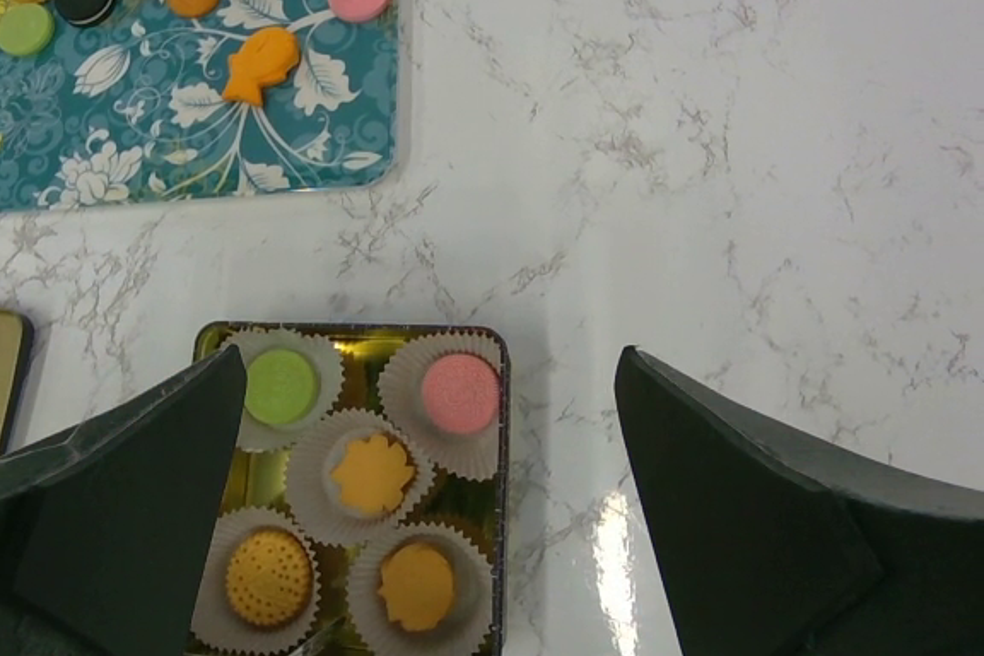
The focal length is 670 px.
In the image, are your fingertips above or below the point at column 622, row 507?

Above.

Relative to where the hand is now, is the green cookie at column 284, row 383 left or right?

Left.

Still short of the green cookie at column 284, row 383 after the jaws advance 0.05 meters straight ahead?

Yes.

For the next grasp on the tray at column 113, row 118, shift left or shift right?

Left.

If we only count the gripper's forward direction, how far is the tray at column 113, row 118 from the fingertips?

0.313 meters.

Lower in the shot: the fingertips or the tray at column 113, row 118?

The fingertips.

